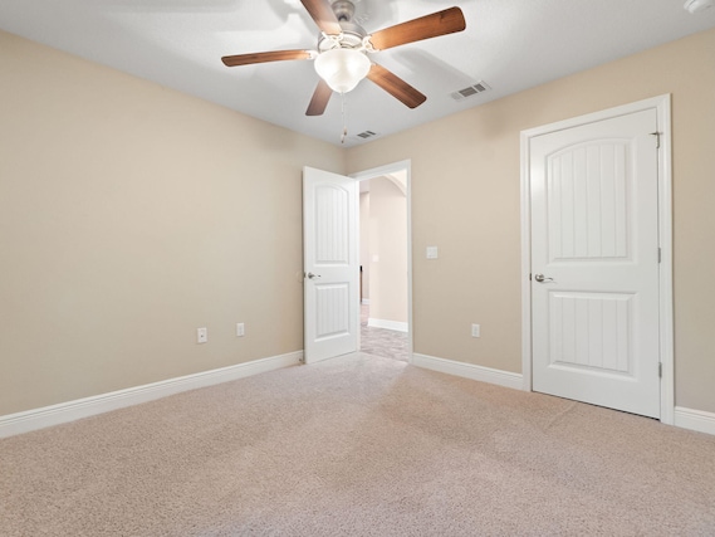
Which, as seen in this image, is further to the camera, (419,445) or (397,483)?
(419,445)

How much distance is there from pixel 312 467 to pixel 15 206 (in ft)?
7.59

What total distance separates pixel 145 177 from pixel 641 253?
11.6ft

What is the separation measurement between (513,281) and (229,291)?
2.46 metres

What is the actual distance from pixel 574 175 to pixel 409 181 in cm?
147

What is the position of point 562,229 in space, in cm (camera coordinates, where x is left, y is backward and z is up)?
(-155, -274, 30)

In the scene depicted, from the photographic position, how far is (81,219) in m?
2.27

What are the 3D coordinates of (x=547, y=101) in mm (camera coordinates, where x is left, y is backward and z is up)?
(-1466, -2789, 1298)

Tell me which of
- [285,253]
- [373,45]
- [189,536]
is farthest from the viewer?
[285,253]

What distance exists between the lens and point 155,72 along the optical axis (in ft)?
8.11

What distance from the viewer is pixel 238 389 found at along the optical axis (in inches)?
112

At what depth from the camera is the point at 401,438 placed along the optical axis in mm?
2061

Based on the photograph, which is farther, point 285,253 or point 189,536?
point 285,253

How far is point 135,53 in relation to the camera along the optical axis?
2245 millimetres

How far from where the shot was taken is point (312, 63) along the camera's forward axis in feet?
7.84

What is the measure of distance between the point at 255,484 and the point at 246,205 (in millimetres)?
2367

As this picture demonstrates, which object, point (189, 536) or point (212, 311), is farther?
point (212, 311)

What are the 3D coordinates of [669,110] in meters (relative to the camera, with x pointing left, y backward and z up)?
(-1.97, -2.31, 1.00)

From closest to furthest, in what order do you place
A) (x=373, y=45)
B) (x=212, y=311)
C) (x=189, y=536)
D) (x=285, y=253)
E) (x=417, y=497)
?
(x=189, y=536)
(x=417, y=497)
(x=373, y=45)
(x=212, y=311)
(x=285, y=253)

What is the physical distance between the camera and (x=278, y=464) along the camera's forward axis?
1754 mm

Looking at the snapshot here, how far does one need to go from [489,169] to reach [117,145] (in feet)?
9.69

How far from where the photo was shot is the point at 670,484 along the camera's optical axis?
166 centimetres

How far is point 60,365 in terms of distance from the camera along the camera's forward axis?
2179 millimetres
